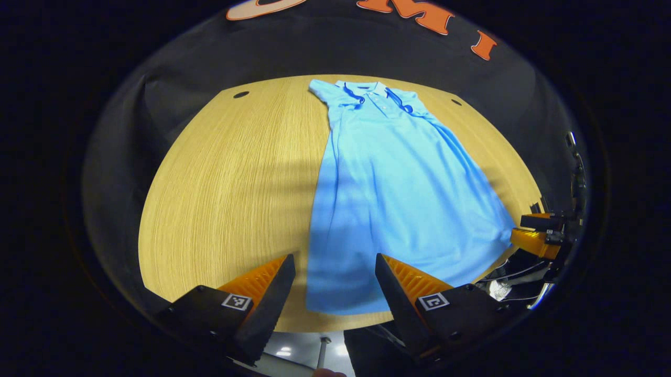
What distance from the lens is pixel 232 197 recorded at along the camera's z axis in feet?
0.673

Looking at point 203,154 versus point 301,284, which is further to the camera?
point 203,154

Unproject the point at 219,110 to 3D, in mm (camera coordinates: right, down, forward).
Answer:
(-341, -273, 348)

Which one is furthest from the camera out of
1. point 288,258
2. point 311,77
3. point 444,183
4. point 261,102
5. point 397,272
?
point 311,77

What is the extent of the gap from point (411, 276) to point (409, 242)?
0.275ft

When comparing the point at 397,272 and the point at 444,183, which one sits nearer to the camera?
the point at 397,272

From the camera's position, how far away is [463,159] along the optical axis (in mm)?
254

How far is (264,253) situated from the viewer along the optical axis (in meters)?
0.169

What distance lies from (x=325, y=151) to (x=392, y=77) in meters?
0.591

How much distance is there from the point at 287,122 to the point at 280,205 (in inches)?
8.17

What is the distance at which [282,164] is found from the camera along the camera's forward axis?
9.47 inches

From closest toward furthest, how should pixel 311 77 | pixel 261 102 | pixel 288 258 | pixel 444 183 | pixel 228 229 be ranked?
pixel 288 258 → pixel 228 229 → pixel 444 183 → pixel 261 102 → pixel 311 77

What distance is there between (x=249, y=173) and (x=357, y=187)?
16.2 cm

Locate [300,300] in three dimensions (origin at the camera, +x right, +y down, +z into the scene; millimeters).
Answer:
(-38, 131, 142)

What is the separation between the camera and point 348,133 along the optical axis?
0.277 meters

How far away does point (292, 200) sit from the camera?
0.685 ft

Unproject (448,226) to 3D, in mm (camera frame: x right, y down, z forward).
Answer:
(156, 54, 188)

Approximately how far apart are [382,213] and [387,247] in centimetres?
4.8

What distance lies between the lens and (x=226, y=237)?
0.173m

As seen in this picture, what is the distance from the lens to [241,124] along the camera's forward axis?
300 millimetres

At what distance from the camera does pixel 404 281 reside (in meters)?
0.097

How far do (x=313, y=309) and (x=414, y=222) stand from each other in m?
0.168

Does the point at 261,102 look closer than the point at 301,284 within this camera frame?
No
